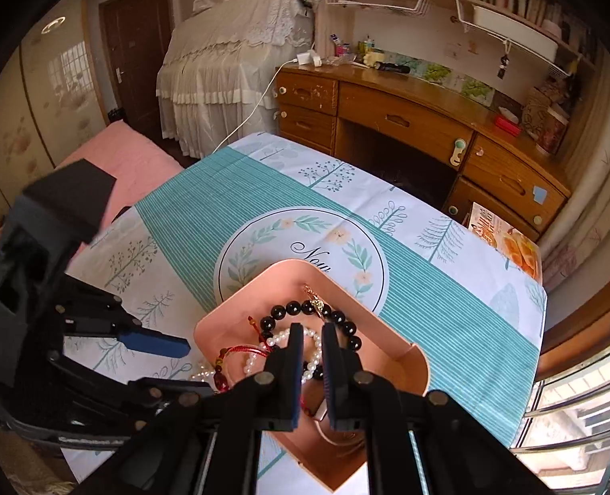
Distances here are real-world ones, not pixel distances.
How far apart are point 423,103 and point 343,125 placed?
362 mm

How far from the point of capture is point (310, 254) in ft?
0.966

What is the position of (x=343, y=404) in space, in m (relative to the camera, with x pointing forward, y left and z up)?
(0.067, -0.012, -0.051)

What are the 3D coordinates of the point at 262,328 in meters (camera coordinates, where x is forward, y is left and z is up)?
(0.224, 0.041, -0.077)

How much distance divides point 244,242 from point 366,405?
26.8cm

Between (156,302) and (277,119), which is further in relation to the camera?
(277,119)

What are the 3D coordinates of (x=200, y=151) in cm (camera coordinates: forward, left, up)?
(150.4, 72.3, 68.0)

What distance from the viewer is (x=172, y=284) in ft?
0.882

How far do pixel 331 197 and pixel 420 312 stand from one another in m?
0.210

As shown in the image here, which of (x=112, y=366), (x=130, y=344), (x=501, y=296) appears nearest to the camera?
(x=130, y=344)

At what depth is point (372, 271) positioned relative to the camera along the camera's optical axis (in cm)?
27.8

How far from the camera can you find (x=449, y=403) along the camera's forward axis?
0.184 feet

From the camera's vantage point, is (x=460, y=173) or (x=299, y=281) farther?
(x=460, y=173)

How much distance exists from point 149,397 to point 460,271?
1.132 ft

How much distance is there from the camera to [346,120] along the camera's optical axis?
0.855 metres

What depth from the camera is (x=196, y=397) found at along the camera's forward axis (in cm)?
6.3

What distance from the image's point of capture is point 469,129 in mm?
524

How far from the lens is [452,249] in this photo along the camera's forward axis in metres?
0.299

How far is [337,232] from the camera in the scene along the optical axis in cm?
31.6

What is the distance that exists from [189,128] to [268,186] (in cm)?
150.5

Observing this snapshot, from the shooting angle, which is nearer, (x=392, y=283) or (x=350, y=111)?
(x=392, y=283)

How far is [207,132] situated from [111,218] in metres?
1.013

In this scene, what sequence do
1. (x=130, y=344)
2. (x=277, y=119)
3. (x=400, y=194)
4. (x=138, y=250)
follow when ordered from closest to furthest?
(x=130, y=344), (x=138, y=250), (x=400, y=194), (x=277, y=119)
